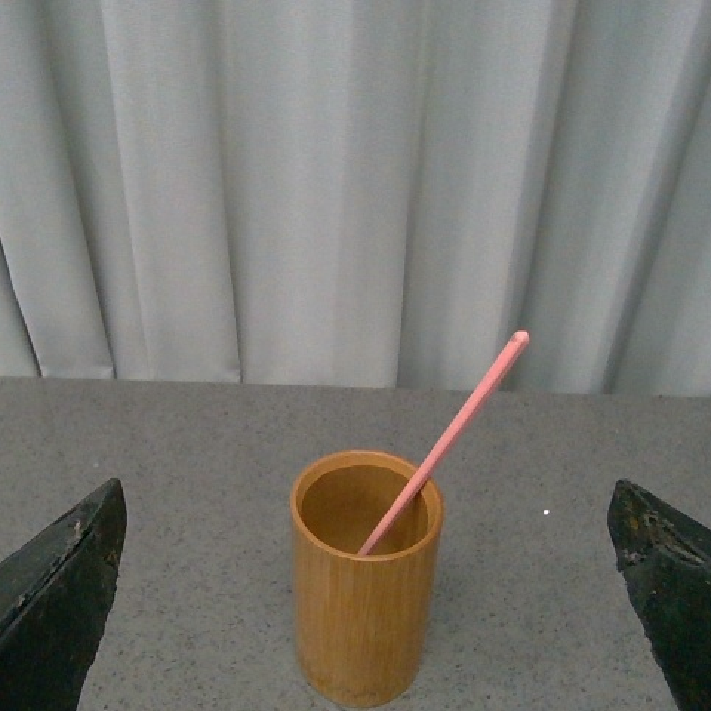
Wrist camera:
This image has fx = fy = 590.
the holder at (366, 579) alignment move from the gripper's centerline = right by 0.8 inches, down by 6.4 inches
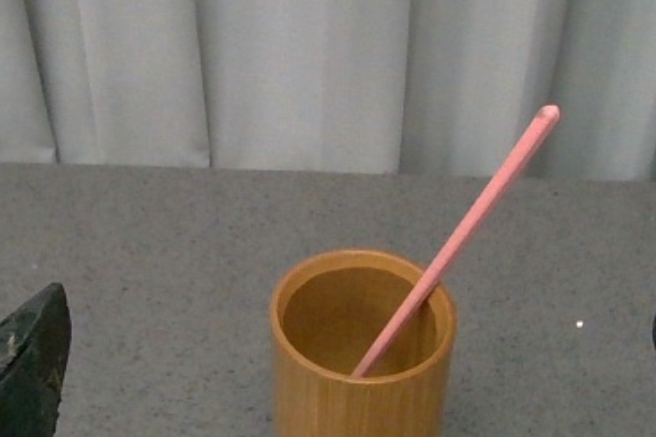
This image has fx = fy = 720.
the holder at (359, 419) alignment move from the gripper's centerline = right by 0.8 inches, down by 6.7 inches
